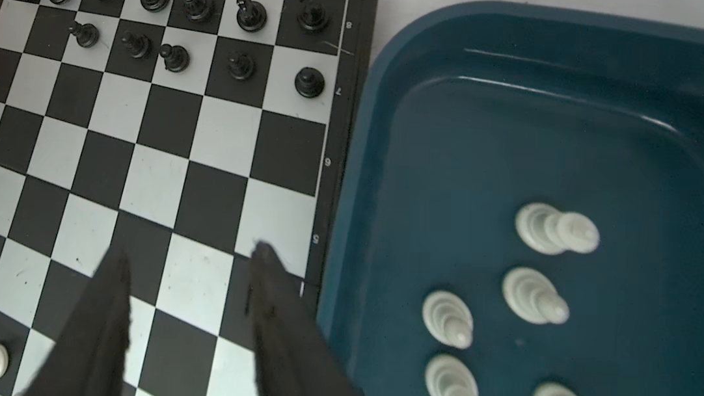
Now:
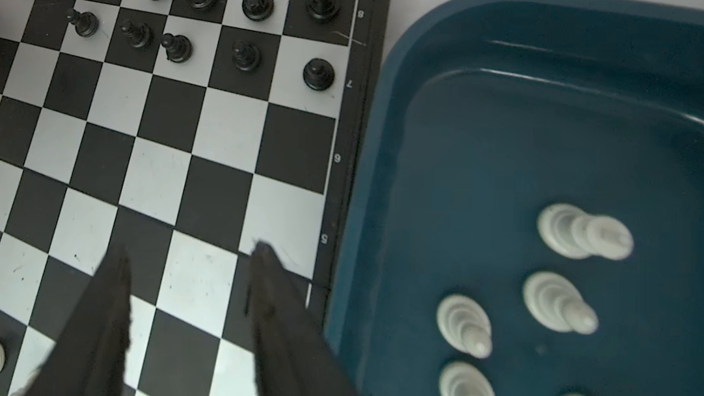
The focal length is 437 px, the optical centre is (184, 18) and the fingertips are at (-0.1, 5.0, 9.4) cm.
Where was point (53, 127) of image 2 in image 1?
[55, 135]
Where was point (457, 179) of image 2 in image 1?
[440, 181]
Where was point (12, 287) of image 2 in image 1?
[15, 291]
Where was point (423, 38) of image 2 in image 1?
[406, 48]
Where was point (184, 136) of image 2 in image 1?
[182, 143]
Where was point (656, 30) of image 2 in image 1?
[616, 40]
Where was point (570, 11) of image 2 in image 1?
[539, 22]
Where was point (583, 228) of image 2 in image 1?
[554, 224]
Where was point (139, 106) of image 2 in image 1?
[138, 114]
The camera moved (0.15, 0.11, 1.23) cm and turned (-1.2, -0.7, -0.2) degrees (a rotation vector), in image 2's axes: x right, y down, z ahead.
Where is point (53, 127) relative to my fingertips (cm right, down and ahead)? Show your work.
Match in image 1: (55, 135)
Lens distortion: small
With the camera's turn undone = (55, 135) rotated by (1.2, 0.7, 0.2) degrees = (61, 124)
Shift in x = 61 − 53 = 8 px, too small to triangulate
Depth by eye ≈ 27.7 cm
Right of the camera ≈ -8.3 cm
Down from the camera ≈ 6.5 cm
From the fingertips = (right, down, depth) − fingertips = (-8.3, 6.5, 27.7) − (-0.1, 5.0, 9.4) = (-8.2, 1.5, 18.3) cm
Between the fingers? no
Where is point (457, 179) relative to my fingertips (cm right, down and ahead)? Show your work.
Match in image 1: (440, 181)
Lens distortion: small
With the camera's turn undone = (440, 181) rotated by (1.2, 0.7, 0.2) degrees = (445, 173)
Shift in x = 445 − 457 = -12 px
Pixels from centre = 445 − 184 = 261 px
Depth = (focal length × move right − pixels from centre × move ahead) ÷ shift = (437 × 0.15 − 261 × 1.23) ÷ (-12) = (65.55 − 321.03) ÷ (-12) = -255.48 ÷ (-12) = 21.3 cm
Right of the camera ≈ 13.3 cm
Down from the camera ≈ 7.4 cm
From the fingertips = (right, down, depth) − fingertips = (13.3, 7.4, 21.3) − (-0.1, 5.0, 9.4) = (13.4, 2.4, 11.9) cm
Between the fingers? no
